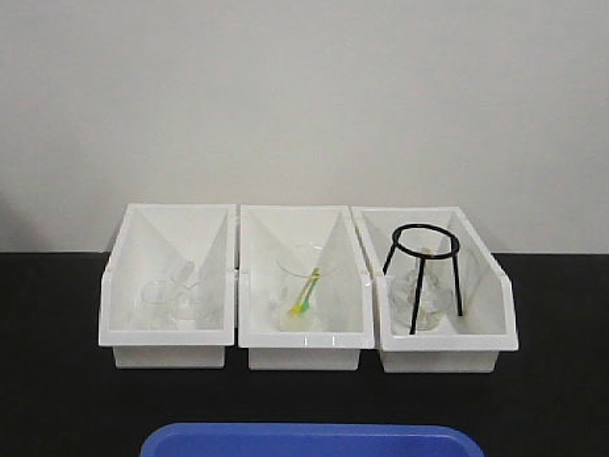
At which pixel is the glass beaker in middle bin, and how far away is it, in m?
(303, 299), 0.834 m
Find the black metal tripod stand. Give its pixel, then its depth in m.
(396, 232), 0.910 m
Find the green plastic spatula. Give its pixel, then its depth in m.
(305, 307), 0.847 m
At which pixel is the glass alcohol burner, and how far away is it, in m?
(404, 266), 0.939 m
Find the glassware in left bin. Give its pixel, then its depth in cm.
(170, 300), 87.9 cm
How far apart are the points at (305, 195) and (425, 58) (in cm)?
25.9
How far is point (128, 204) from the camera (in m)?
0.981
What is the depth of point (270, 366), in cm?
76.6
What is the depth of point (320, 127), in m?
0.933
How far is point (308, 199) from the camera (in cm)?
97.6
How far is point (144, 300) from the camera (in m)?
0.895
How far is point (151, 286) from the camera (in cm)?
92.9
